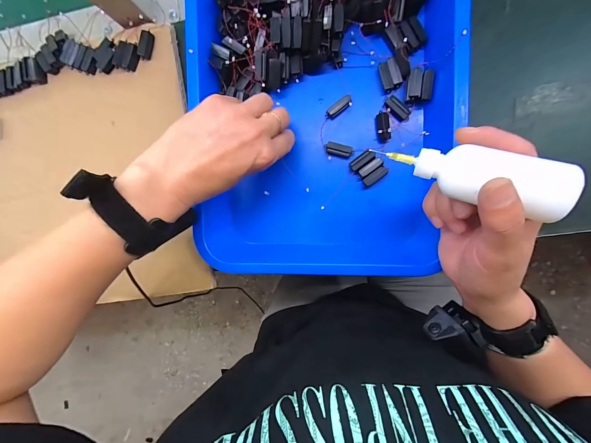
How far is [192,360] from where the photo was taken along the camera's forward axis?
1.14 m

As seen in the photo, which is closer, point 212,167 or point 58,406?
point 212,167

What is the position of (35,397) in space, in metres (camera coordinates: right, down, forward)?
(-1.001, 0.676, 1.101)

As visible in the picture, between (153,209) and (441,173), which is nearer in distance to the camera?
(441,173)

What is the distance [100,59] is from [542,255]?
1341mm

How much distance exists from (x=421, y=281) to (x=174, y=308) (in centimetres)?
99.9

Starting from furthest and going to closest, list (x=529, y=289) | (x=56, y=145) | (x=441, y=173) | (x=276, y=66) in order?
1. (x=529, y=289)
2. (x=56, y=145)
3. (x=276, y=66)
4. (x=441, y=173)

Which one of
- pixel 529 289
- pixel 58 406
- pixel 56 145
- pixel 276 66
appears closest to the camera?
pixel 276 66

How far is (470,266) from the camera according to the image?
21.3cm

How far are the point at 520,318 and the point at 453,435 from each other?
10.7cm

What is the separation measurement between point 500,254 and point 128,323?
1333mm

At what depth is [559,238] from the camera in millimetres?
957

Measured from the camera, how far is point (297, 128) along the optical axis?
32.8 centimetres

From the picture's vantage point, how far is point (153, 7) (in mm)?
335

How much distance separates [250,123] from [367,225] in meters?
0.17

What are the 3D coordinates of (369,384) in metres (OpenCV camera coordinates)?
(0.059, 0.131, 0.229)

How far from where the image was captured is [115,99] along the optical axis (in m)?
0.51

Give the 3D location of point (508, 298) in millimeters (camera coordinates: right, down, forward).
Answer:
(166, 60, 223)

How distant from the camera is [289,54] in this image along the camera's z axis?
301mm

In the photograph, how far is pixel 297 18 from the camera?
283 mm

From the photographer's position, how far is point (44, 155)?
0.44m

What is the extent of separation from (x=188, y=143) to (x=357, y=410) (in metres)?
0.24

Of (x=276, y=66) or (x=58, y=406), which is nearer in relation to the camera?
(x=276, y=66)
